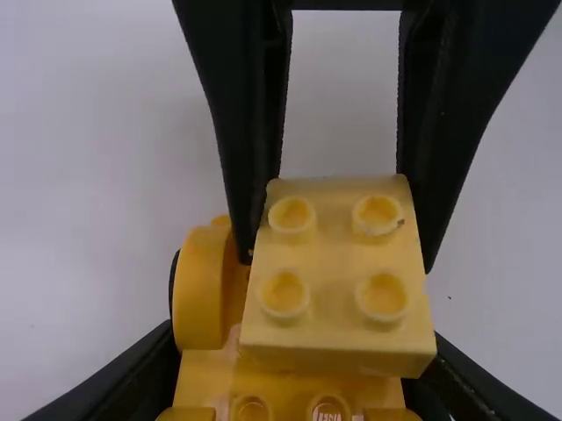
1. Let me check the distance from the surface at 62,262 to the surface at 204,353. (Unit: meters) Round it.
0.07
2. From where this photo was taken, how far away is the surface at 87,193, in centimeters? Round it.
13
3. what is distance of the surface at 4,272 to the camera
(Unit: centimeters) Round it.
11
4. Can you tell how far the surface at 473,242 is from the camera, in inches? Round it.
5
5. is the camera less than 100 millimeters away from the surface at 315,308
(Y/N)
Y
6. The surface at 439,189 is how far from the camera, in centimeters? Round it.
7
